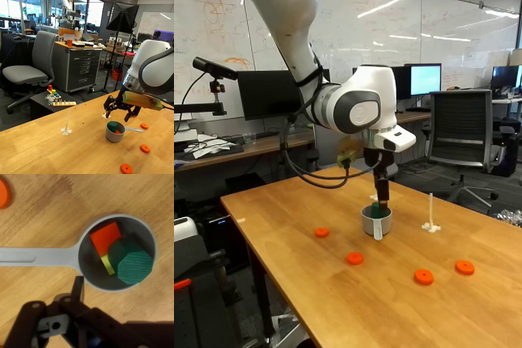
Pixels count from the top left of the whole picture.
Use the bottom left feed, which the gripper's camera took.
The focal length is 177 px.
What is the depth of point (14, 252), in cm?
16.5
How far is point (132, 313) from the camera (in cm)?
29.1
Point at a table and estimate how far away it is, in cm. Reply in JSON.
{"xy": [36, 216], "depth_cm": 21.0}
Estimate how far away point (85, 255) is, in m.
0.233
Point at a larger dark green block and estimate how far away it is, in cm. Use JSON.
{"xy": [134, 267], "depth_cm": 17.2}
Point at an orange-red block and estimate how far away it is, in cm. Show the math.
Pixel: (105, 237)
Endpoints: (94, 245), (120, 232)
Apparent span = sqrt((120 - 94)**2 + (245 - 232)**2) = 29 px
Real span ~ 3.2 cm
Distance from the camera = focal length * real span / apparent span = 177 * 3.2 / 29 = 19.5 cm
